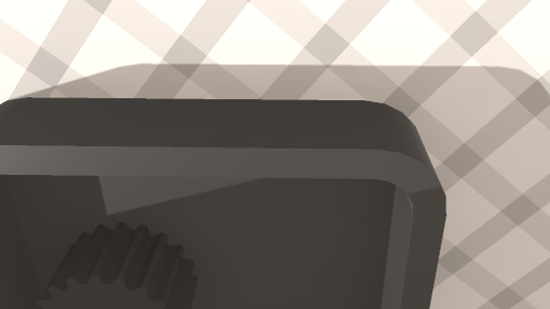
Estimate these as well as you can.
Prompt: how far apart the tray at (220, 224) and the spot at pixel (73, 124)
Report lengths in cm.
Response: 3.7 cm.

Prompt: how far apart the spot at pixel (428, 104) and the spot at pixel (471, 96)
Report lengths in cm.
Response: 0.8 cm.

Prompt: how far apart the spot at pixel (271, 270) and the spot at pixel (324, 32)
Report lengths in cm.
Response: 5.5 cm.

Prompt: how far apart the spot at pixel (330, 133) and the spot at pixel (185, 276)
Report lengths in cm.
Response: 4.8 cm.

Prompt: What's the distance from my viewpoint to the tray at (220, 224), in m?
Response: 0.109 m.

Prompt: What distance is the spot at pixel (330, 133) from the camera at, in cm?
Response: 8.4 cm.

